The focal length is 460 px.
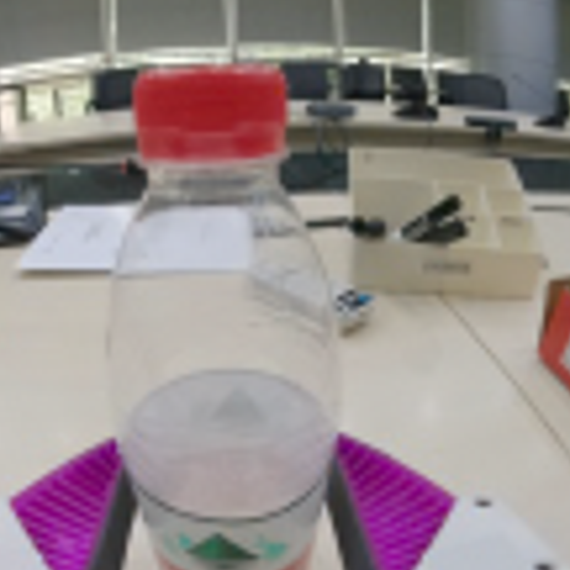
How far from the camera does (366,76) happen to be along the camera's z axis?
477.8 centimetres

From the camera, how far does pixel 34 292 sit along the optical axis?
1.506 feet

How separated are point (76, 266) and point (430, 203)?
0.424m

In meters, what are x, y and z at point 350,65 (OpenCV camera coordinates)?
(0.776, -2.387, 4.646)

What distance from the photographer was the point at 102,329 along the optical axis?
403 mm

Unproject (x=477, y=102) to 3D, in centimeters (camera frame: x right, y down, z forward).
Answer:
(147.2, -132.3, 303.8)

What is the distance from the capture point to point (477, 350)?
15.08 inches

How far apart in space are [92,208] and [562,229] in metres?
0.772

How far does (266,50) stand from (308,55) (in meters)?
0.533

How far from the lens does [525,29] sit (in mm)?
3398

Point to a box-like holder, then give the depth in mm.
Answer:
(435,219), 431 mm

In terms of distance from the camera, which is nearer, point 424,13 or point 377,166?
point 377,166

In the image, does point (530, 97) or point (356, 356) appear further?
point (530, 97)

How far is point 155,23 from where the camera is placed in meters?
4.296

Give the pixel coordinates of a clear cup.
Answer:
(229, 467)

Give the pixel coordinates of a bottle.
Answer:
(224, 361)

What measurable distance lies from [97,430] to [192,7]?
5210mm

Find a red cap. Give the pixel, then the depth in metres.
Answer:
(213,118), 0.082 metres

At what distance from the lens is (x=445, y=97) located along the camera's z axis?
5606 mm

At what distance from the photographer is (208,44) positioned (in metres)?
4.607

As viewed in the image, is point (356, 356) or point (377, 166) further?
point (377, 166)

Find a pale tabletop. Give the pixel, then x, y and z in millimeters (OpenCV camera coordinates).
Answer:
[13,403], at (-207, 95, 304)
